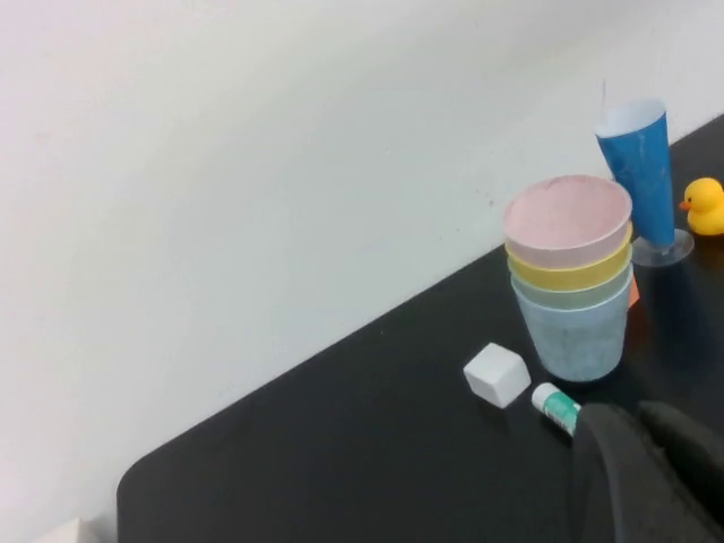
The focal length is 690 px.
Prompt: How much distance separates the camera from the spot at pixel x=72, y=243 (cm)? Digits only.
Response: 56.2

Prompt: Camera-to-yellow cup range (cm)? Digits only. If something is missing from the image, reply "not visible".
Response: 43.3

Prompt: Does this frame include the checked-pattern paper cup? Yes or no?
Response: No

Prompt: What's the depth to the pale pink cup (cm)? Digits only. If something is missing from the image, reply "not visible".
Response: 44.4

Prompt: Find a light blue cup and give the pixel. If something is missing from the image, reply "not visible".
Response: x=571, y=330

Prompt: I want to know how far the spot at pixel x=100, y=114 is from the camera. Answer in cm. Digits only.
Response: 53.1

